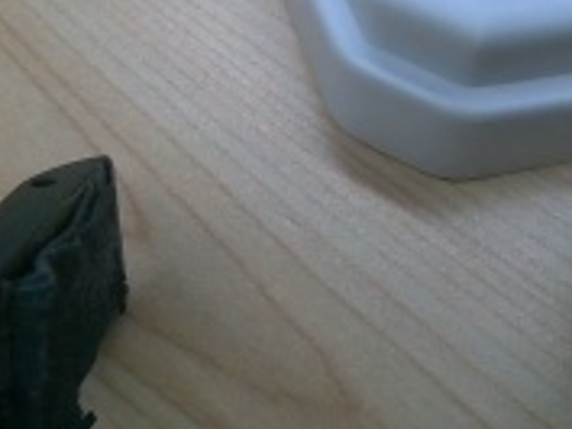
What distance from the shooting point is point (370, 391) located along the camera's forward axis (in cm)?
9.9

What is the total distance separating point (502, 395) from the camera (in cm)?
9.7

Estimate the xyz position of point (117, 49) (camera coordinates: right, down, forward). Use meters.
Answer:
(-0.030, -0.029, 0.124)

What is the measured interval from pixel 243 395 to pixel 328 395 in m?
0.012

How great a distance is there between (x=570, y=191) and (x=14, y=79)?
95mm

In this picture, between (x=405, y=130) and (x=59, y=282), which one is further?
(x=405, y=130)

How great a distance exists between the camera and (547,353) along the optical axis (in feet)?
0.326

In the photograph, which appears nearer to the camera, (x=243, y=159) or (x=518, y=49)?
(x=518, y=49)

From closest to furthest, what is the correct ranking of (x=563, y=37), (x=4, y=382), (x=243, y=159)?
(x=4, y=382)
(x=563, y=37)
(x=243, y=159)

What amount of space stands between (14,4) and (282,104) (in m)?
0.055

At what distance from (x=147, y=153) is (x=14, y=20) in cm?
3.9

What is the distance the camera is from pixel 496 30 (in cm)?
8.8

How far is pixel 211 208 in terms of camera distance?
0.111 metres

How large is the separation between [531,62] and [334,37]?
0.028 meters

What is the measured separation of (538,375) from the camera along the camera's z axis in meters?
0.098

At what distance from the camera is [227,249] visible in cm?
10.8

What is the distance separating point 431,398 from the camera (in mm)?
98

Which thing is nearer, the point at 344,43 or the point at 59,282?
the point at 59,282

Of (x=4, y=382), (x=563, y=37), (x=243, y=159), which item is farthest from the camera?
(x=243, y=159)

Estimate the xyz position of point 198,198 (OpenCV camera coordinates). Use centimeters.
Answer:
(-1.4, -0.3, 11.1)

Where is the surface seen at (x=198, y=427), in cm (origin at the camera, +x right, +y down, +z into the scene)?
(-1.1, 2.8, 9.8)

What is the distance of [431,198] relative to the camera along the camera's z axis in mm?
109

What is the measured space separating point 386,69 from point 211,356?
47 mm
